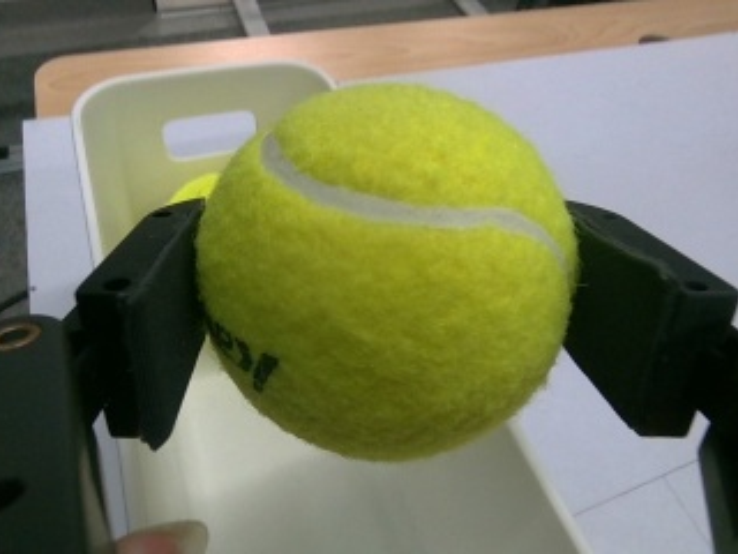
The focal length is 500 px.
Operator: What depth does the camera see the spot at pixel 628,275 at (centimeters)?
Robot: around 8.8 centimeters
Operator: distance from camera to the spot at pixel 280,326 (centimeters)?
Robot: around 7.8 centimeters
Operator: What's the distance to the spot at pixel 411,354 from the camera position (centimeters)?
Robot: around 7.4 centimeters
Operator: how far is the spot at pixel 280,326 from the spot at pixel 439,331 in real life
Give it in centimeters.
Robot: around 2.5 centimeters
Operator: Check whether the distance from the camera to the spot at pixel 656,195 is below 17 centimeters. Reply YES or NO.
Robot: NO
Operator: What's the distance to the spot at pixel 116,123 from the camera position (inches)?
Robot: around 7.8 inches
